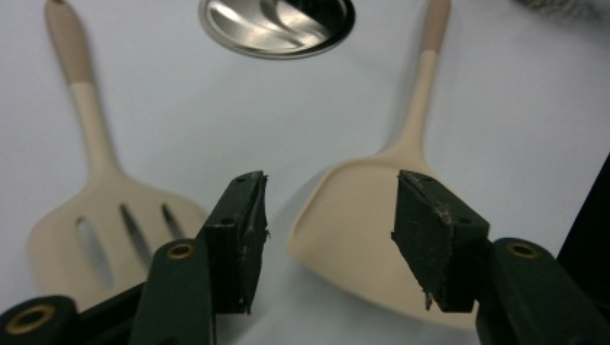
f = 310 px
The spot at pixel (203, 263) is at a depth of 6.4 cm.
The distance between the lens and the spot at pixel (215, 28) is 28.3 cm.
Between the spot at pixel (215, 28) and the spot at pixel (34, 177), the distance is 18.4 cm.
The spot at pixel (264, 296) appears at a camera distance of 15.8 cm.
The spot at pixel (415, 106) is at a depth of 24.5 cm.
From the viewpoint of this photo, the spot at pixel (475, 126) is 23.7 cm away.
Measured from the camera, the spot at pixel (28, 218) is 17.3 cm away.
